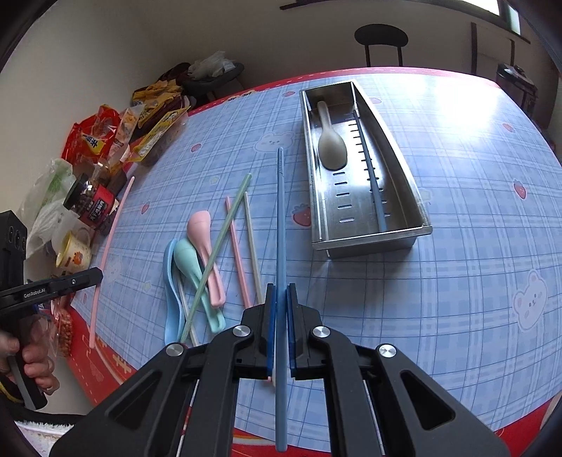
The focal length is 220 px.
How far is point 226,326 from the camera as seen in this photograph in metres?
0.20

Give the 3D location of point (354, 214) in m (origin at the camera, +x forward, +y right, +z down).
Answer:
(0.210, 0.077, -0.020)

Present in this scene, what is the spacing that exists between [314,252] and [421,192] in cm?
13.5

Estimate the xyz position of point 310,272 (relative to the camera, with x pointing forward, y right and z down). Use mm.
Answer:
(199, 29, 36)

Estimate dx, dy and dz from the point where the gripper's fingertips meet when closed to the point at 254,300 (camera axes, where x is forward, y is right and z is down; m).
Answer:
(0.075, -0.026, 0.029)

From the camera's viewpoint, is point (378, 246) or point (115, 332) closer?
point (378, 246)

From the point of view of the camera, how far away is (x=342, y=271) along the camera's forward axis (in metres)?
0.19

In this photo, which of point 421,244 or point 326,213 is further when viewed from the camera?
point 326,213

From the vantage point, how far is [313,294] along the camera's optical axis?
0.19m

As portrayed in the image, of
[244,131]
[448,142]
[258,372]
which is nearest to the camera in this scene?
[258,372]

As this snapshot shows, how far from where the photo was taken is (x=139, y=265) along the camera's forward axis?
0.965 feet

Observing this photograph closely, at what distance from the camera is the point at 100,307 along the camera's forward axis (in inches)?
11.40

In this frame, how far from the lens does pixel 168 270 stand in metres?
0.24

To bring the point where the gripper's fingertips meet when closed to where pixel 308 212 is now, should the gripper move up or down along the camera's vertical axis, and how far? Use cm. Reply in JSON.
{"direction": "up", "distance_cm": 5.9}

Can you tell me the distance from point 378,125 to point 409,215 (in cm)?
11.5

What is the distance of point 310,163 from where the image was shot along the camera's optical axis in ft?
0.68

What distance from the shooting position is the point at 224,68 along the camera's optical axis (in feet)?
2.59

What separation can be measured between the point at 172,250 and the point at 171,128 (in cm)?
36.8

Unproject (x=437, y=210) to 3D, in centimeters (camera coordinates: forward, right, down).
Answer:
(17.8, 16.3, -2.4)

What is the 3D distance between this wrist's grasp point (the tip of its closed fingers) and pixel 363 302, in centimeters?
8.4

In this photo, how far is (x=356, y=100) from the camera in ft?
0.96

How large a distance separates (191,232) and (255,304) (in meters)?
0.12

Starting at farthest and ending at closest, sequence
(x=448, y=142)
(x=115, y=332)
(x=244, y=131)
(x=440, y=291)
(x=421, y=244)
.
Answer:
(x=244, y=131)
(x=115, y=332)
(x=448, y=142)
(x=421, y=244)
(x=440, y=291)

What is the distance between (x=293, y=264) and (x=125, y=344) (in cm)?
28.3

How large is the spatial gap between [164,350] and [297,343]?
0.168 ft

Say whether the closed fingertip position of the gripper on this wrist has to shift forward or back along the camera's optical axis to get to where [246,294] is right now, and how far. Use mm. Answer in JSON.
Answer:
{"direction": "forward", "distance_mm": 75}

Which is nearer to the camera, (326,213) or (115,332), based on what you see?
(326,213)
